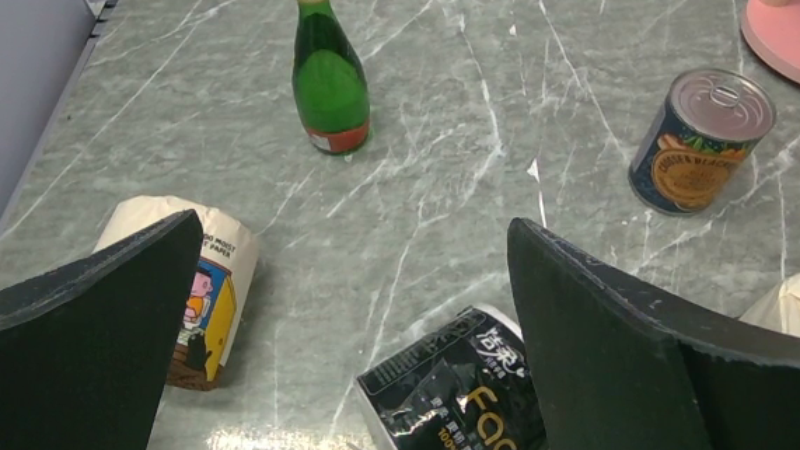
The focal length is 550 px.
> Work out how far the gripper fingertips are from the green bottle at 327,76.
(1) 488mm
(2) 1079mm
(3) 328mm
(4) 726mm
3
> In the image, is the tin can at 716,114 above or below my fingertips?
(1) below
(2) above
2
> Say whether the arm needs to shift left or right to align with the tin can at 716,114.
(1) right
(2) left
1
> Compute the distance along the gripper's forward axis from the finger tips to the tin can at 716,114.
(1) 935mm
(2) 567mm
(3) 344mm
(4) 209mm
4
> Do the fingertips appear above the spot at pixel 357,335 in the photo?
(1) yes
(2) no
1
